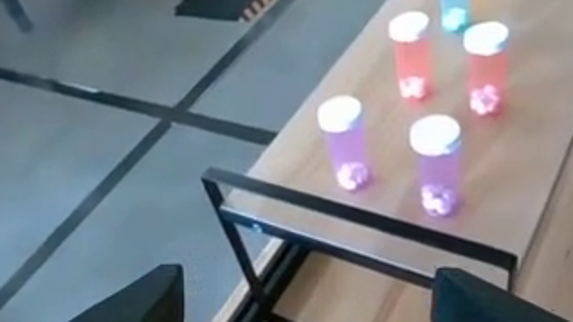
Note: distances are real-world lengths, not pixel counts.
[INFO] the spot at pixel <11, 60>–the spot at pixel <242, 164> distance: 1.8 m
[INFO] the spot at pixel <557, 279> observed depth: 0.5 m
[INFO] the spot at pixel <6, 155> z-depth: 2.4 m
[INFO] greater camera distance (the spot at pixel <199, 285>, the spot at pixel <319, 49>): the spot at pixel <319, 49>
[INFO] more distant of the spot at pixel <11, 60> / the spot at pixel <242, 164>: the spot at pixel <11, 60>
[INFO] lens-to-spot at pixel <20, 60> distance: 3.1 m
